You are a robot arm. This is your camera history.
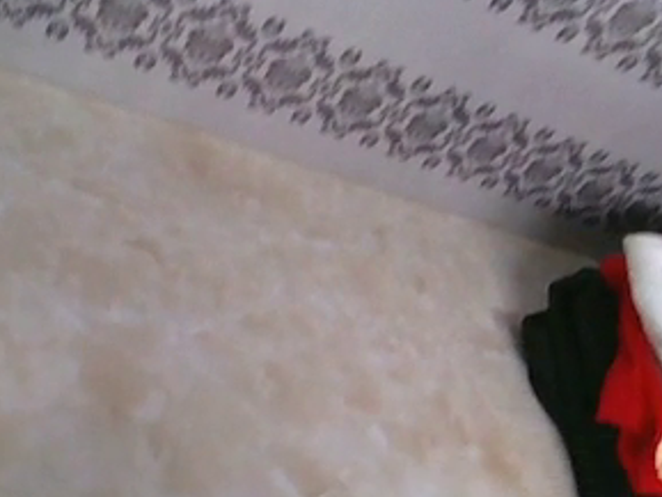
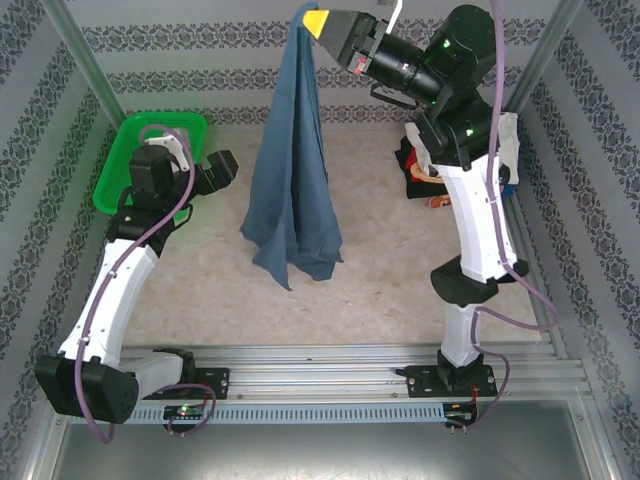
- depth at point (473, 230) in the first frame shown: 0.76 metres
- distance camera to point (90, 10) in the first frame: 0.53 metres
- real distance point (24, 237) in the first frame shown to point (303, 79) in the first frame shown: 0.22 metres
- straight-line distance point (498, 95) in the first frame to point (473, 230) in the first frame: 0.14 metres
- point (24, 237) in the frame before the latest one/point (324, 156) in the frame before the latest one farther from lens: point (324, 156) in the frame before the latest one
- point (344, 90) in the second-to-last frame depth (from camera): 0.62 metres
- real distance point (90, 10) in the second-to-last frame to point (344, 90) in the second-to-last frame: 0.18 metres
